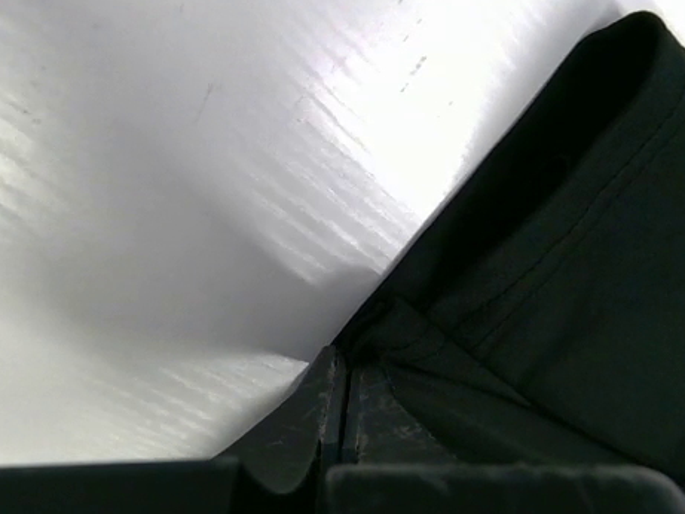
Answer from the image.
Prompt: Depth to the surface at (20, 219), please.
Response: around 113 mm

Prompt: Depth-wise, the surface at (381, 446) or the surface at (407, 155): which comes first?
Response: the surface at (381, 446)

Prompt: Does the surface at (517, 173) lie farther from the camera than the surface at (137, 116)? Write 1 for yes and 0 for no.
Response: 1

Prompt: How far is the surface at (201, 256) beyond the surface at (97, 9) as seen from the camera?
Response: around 25 mm

Prompt: In the actual world, the surface at (20, 219) is how far from the surface at (407, 155)?
Response: around 78 mm

Prompt: How far is the surface at (517, 173) to the surface at (137, 116)?
Response: around 84 mm

